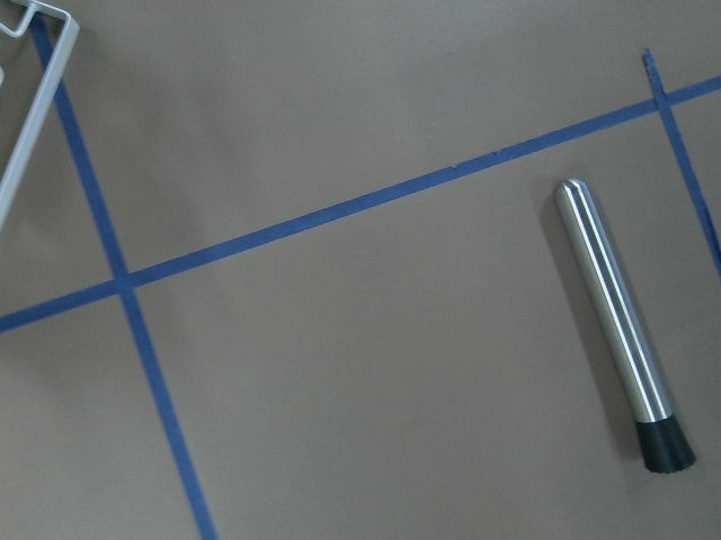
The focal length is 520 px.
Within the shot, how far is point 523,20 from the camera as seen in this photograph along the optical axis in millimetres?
379

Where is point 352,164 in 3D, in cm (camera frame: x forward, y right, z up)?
(36.0, -0.6, 7.5)

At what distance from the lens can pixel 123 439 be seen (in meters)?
0.335

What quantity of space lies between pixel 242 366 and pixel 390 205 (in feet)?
0.483

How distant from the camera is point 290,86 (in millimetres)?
358

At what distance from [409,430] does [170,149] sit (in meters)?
0.247

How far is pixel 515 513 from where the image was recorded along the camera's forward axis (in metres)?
0.362

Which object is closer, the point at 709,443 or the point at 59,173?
the point at 59,173

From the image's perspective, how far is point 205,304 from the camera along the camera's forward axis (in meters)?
0.345

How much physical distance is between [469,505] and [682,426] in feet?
0.547

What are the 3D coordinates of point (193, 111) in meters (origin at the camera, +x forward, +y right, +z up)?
(0.350, -0.112, 0.108)

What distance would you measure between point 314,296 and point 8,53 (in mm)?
254

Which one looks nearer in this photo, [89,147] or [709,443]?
[89,147]

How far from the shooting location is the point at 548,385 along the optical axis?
0.368 meters

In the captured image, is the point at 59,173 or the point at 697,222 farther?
the point at 697,222

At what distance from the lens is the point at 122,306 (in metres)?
0.339

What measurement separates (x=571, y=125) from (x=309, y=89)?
19.0 cm

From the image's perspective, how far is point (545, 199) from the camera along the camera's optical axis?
37.4cm

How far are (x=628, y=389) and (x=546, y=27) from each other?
26.6cm

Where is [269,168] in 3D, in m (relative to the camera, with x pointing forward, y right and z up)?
(0.354, -0.062, 0.071)

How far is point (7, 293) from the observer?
1.089 ft
